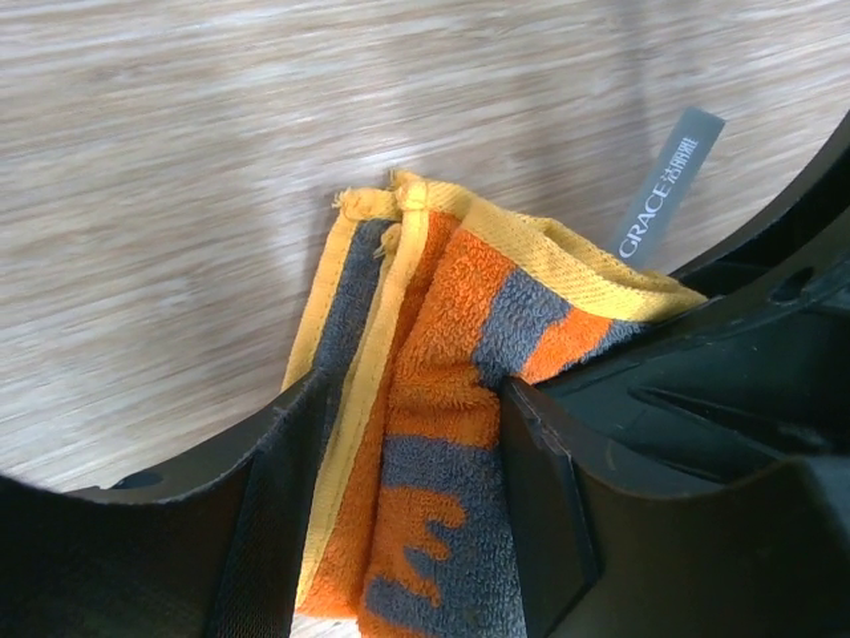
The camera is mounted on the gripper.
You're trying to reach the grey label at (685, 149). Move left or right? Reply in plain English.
Pretty sure it's right.
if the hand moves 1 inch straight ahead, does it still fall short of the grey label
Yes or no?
Yes.
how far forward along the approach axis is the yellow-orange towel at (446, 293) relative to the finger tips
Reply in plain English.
Roughly 0.4 inches ahead of the tips.
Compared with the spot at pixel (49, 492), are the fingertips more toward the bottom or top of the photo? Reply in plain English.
The fingertips are nearer the top of the photo than the spot at pixel (49, 492).
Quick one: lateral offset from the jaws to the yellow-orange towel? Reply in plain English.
Should be 0.3 inches to the right.
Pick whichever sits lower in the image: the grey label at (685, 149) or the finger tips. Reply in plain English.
The finger tips are lower in the image.
